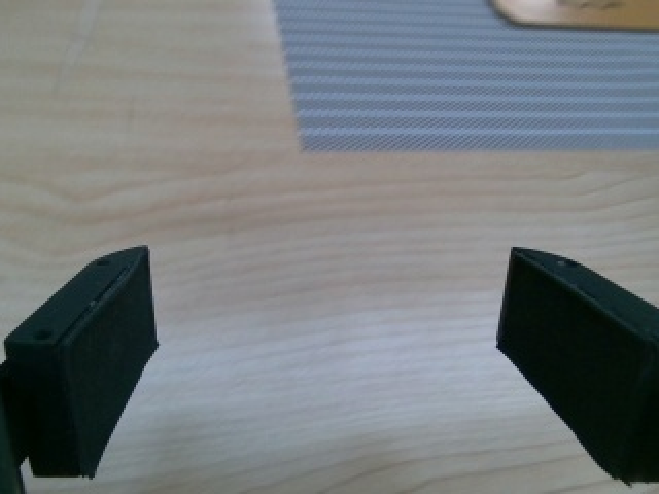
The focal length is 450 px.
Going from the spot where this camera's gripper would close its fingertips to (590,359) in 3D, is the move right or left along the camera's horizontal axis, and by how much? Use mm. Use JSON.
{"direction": "right", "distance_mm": 43}

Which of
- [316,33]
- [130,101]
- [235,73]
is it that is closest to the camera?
[130,101]

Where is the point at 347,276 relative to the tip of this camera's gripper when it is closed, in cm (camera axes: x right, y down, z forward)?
(0.7, 0.5, 6.4)

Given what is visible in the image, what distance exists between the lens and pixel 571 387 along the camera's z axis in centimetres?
8.2

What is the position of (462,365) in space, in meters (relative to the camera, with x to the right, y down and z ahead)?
(0.047, 0.043, 0.166)

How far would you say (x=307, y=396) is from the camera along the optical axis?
149 millimetres

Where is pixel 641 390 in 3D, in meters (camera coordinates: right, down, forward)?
(0.045, 0.021, 0.069)

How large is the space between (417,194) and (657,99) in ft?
0.568

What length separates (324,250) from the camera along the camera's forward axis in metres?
0.182

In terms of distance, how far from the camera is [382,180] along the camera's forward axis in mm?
209

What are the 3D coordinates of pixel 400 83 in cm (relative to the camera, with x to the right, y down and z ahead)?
(3.8, -8.8, 24.4)

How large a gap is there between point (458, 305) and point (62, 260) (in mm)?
152

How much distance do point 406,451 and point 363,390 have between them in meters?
0.023

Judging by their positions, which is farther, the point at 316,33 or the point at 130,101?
the point at 316,33

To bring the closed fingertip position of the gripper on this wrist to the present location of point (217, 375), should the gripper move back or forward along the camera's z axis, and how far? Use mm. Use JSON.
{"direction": "forward", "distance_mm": 33}

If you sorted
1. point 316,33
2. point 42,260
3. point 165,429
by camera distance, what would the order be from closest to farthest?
point 165,429 < point 42,260 < point 316,33

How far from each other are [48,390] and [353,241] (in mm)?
138

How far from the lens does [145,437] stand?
5.17 inches

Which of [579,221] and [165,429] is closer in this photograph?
[165,429]

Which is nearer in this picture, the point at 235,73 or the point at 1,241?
the point at 1,241

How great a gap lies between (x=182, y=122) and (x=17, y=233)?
0.278 ft

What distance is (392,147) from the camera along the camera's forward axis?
21.6 cm

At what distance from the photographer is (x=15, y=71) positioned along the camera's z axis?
0.664ft

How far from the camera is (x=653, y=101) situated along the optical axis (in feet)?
0.892

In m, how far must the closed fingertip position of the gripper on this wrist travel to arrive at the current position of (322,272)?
0.063

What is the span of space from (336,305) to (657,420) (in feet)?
0.359

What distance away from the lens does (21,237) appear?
0.159m
